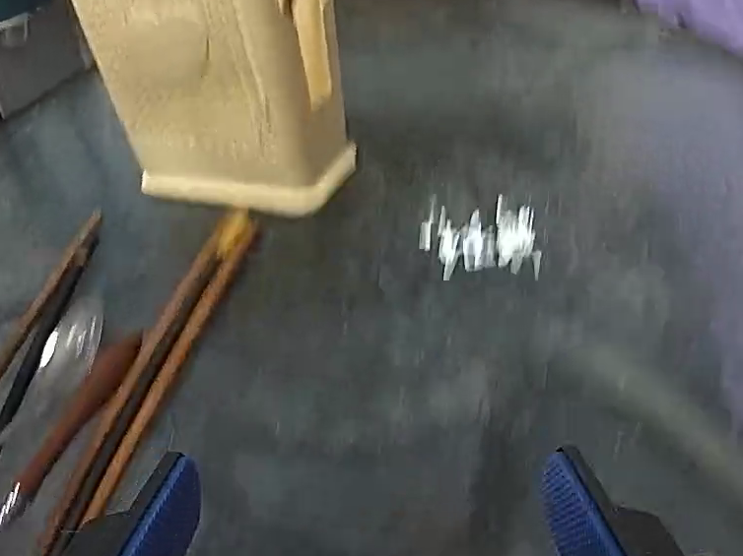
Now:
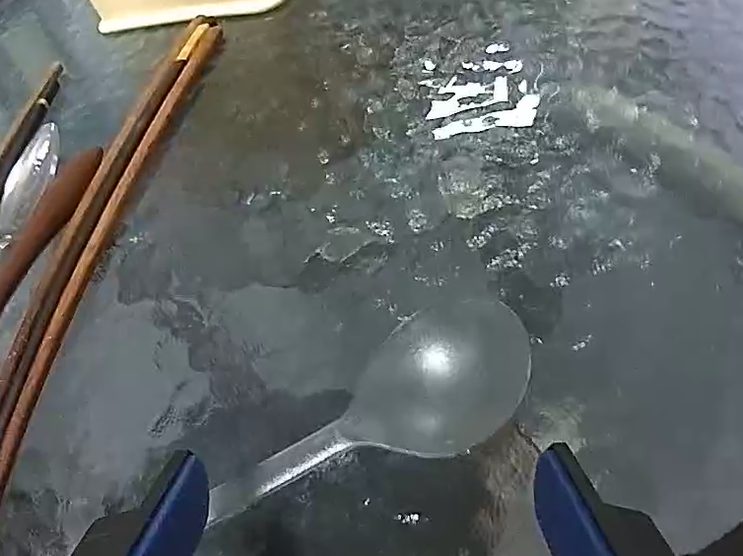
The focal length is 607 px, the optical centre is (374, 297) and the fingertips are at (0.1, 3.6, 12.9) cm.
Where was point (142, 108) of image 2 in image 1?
[181, 299]
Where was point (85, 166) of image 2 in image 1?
[126, 350]
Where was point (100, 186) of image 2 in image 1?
[141, 372]
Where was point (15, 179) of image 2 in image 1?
[57, 342]
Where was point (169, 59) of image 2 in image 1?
[209, 250]
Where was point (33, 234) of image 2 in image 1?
[74, 411]
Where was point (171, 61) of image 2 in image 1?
[211, 254]
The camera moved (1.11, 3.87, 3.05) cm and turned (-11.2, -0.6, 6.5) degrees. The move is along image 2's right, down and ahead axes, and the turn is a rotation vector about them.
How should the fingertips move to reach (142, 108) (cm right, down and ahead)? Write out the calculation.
Match in image 1: (181, 299)
Lens distortion: too large to triangulate
Estimated depth ≈ 23.7 cm
Right of the camera ≈ -9.9 cm
Down from the camera ≈ -8.1 cm
From the fingertips = (right, down, depth) - fingertips = (-9.9, -8.1, 23.7) - (0.1, 3.6, 12.9) = (-10.0, -11.7, 10.8) cm
If I closed now, would that point be between the fingertips? no
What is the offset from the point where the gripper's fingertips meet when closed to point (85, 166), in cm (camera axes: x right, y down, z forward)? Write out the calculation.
Match in image 1: (126, 350)
Lens distortion: too large to triangulate
Estimated depth ≈ 21.7 cm
Right of the camera ≈ -11.5 cm
Down from the camera ≈ -5.2 cm
From the fingertips = (right, down, depth) - fingertips = (-11.5, -5.2, 21.7) - (0.1, 3.6, 12.9) = (-11.6, -8.8, 8.8) cm
If I closed now, would that point be between the fingertips? no
